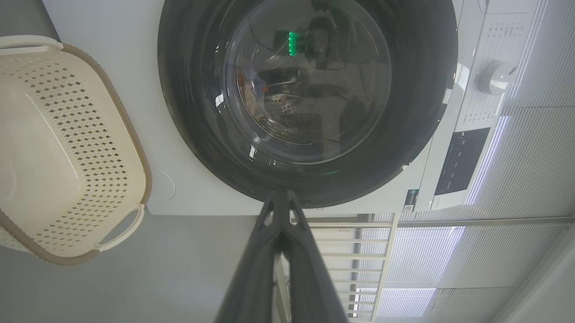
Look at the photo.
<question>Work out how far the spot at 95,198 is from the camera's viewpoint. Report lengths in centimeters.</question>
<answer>Roughly 43.1 cm</answer>
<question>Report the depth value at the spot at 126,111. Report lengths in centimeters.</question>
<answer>Roughly 43.9 cm</answer>
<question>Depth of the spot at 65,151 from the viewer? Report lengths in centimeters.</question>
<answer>Roughly 41.0 cm</answer>
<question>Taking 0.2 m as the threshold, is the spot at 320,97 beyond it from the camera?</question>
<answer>Yes</answer>
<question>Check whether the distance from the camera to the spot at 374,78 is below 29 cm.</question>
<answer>No</answer>
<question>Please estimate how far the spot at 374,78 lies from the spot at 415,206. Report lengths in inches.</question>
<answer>Roughly 12.3 in</answer>
